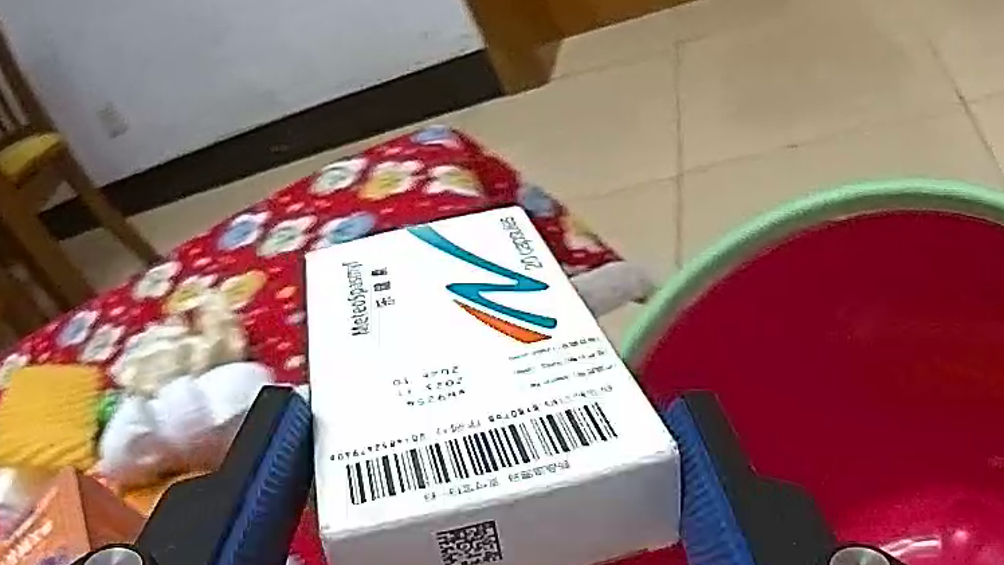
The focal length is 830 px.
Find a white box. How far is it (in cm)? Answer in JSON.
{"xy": [482, 403], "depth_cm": 11.6}
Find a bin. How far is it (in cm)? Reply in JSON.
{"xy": [932, 416], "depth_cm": 37.9}
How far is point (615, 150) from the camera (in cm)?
151.4
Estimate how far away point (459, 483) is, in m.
0.10
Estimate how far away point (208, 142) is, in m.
2.15
